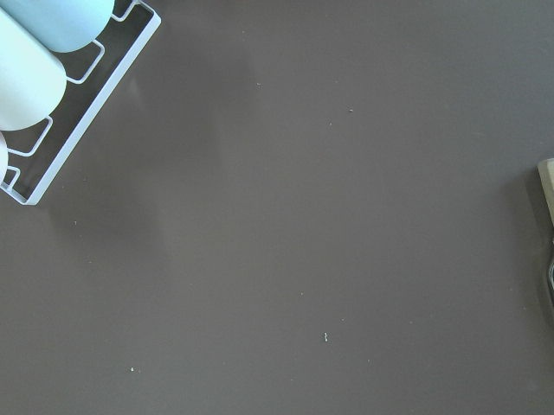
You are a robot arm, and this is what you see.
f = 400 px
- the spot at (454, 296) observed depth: 351 millimetres
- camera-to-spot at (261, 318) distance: 370 millimetres
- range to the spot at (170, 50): 390 millimetres
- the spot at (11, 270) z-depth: 400 millimetres
